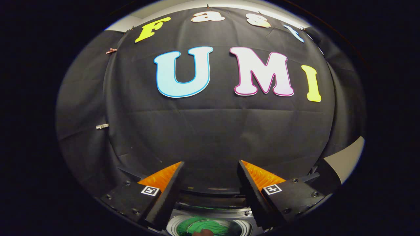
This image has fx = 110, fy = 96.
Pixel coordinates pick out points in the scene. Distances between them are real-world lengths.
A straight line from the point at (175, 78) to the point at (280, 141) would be 69.4 centimeters long.
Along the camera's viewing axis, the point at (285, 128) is 51.0 centimeters out.
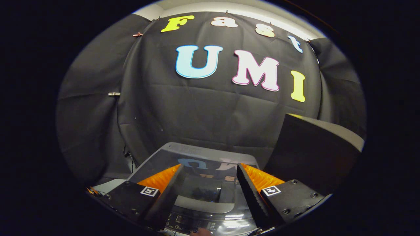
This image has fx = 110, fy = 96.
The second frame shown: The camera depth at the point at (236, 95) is 22.2 centimeters.
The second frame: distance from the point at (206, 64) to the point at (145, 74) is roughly 15.5 centimeters
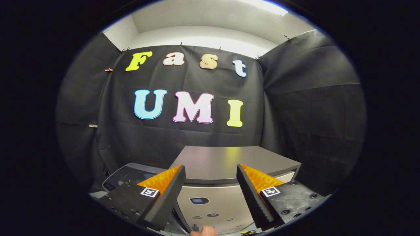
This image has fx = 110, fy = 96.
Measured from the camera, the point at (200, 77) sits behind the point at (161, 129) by 4.6 centimeters.
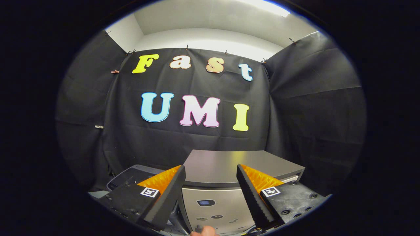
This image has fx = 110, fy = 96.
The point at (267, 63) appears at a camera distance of 35.4 centimeters.
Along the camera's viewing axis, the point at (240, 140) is 32.5 centimeters out.
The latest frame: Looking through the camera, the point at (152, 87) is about 29.4 centimeters away.
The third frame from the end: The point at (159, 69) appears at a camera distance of 20.5 centimeters.
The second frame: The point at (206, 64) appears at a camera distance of 20.6 centimeters.
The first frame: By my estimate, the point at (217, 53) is 43.7 centimeters from the camera.
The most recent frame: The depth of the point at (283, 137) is 29.2 centimeters.
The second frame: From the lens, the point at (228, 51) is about 19.9 centimeters away.
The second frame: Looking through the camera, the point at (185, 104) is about 22.6 centimeters away.
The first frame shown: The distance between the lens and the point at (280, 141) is 52.6 centimeters.
